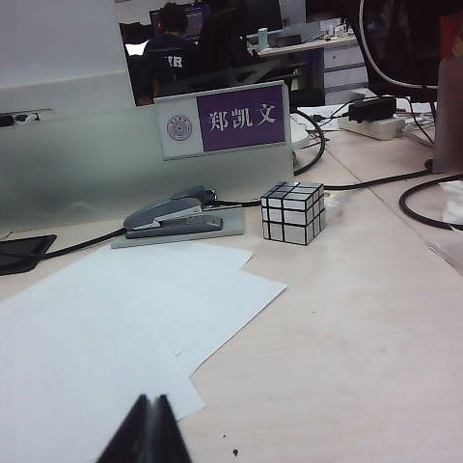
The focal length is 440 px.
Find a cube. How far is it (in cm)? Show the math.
Location: (293, 204)
Edges: (261, 213), (324, 213)
Span in the image = 324 - 261 = 63 px
Physical span ≈ 7.6 cm
Distance from the camera = focal length · physical span / span in the image = 440 · 7.6 / 63 = 53.1 cm
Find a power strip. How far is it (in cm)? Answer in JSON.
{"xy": [385, 129], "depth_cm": 86.2}
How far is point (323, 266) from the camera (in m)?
0.469
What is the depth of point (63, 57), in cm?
74.8
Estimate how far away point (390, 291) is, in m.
0.411
